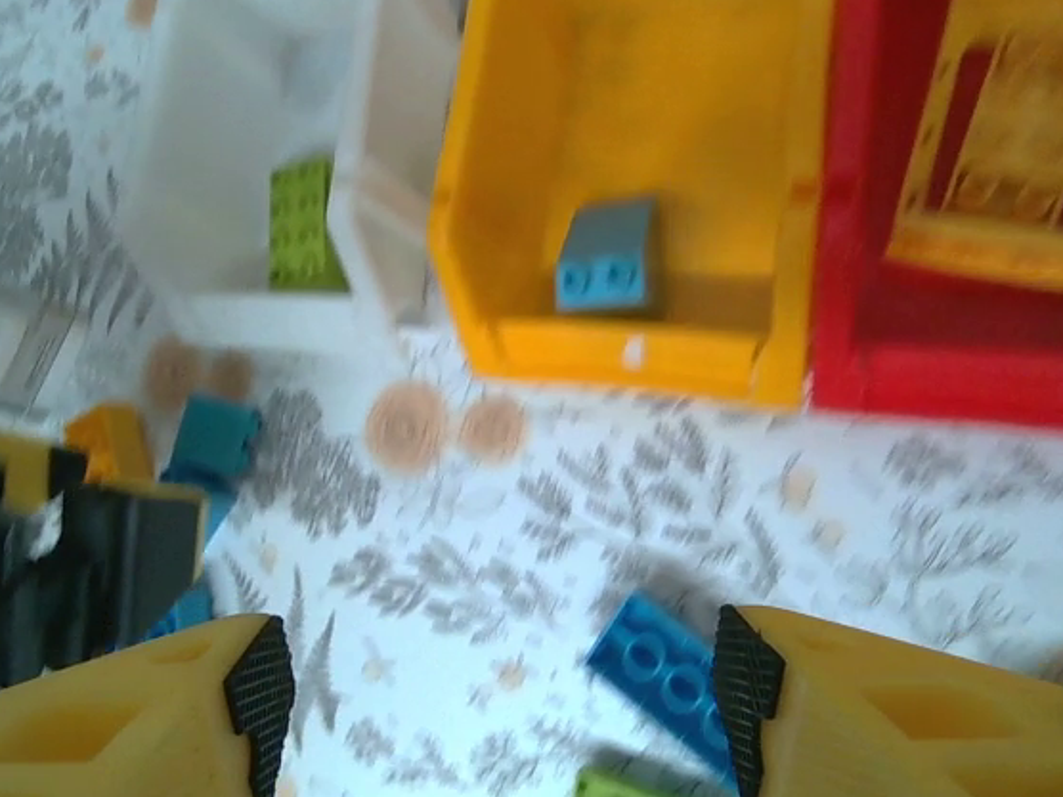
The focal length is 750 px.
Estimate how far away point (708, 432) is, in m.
0.28
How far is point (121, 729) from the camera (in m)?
0.07
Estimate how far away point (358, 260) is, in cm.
27.6
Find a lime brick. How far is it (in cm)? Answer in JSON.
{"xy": [306, 218], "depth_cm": 34.4}
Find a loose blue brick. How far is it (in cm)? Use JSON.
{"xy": [664, 669], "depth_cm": 25.2}
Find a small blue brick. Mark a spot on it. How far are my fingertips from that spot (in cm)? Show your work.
Where the fingertips would meet: pixel (502, 645), depth: about 9.3 cm
Small blue brick: pixel (607, 255), depth: about 26.5 cm
Ahead = object depth - fingertip depth = 26.5 - 9.3 = 17.2 cm
Right of the fingertips: about 3.9 cm
Down from the fingertips: about -7.3 cm
Distance = sqrt(ahead^2 + right^2 + down^2) = sqrt(17.2^2 + 3.9^2 + (-7.3)^2) = 19.1 cm
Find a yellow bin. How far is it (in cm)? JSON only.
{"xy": [526, 132], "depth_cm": 29.2}
